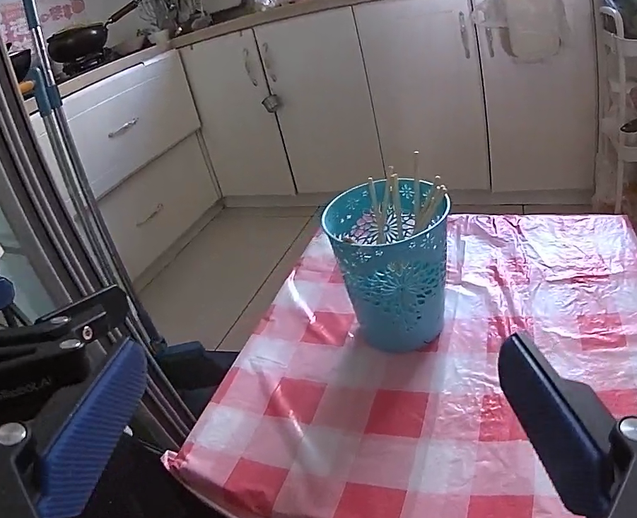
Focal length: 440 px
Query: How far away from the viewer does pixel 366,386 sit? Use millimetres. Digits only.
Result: 447
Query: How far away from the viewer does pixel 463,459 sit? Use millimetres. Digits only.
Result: 344
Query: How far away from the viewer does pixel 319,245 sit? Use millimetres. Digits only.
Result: 685
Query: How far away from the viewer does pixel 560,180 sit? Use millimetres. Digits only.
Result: 1256
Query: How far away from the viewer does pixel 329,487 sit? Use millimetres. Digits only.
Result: 353
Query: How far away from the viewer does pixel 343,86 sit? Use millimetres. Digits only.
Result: 1352
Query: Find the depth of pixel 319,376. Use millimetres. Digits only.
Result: 471
